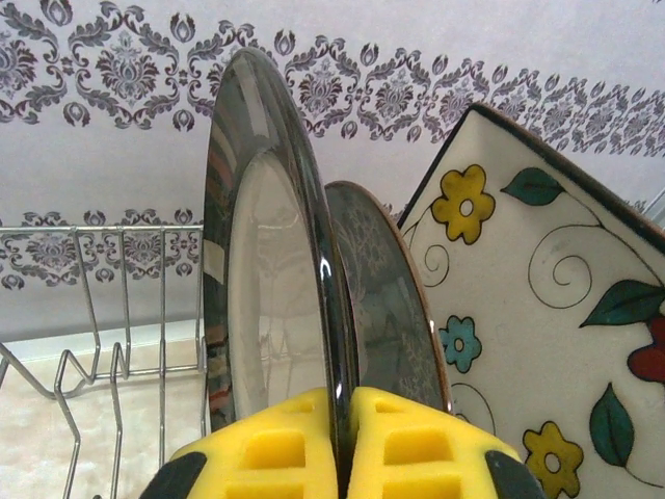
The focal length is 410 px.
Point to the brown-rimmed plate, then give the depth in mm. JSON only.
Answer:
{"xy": [265, 271], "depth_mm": 212}

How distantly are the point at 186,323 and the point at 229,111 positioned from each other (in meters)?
0.239

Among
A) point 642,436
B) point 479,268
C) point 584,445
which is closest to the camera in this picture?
point 642,436

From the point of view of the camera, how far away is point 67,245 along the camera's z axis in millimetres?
293

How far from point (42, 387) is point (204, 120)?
21.7cm

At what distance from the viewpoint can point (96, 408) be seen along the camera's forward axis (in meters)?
0.289

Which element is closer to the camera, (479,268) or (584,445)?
(584,445)

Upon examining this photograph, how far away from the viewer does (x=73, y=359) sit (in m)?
0.301

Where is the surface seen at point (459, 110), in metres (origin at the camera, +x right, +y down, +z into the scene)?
(0.104, -0.118, 0.334)

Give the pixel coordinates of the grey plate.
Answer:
(387, 301)

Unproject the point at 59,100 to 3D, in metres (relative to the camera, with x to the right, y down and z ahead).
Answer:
(-0.155, -0.087, 0.230)

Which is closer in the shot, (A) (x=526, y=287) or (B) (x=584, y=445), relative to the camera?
(B) (x=584, y=445)

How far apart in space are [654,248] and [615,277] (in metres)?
0.021

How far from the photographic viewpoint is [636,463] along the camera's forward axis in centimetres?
16.0

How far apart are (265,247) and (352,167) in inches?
6.10

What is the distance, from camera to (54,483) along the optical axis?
25.0 centimetres

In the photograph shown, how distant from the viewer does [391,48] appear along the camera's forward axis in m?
0.277

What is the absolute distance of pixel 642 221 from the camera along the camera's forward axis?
15.8cm

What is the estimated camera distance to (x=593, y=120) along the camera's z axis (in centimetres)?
39.6
